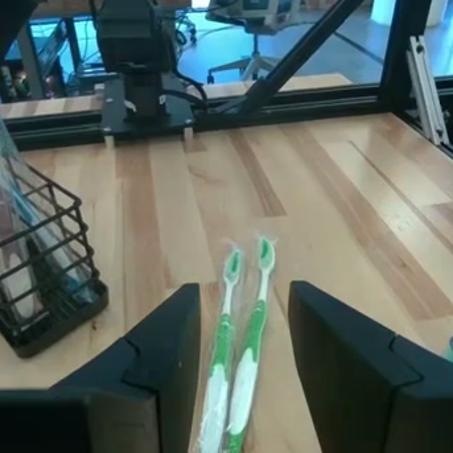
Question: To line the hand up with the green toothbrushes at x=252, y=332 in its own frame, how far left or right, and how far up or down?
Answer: Right 2.0 cm and down 12.7 cm

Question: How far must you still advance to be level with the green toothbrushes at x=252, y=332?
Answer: 16.7 cm

